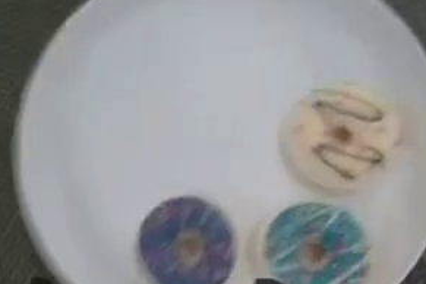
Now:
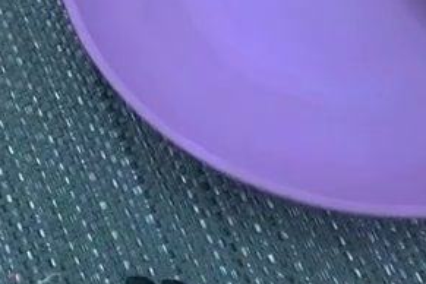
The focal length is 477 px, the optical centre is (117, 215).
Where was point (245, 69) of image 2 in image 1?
out of view
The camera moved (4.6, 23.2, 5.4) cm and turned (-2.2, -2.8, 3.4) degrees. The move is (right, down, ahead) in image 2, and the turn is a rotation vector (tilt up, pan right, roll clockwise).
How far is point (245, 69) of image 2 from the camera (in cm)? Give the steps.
In image 1: out of view, so can't triangulate
Estimated depth ≈ 14.8 cm
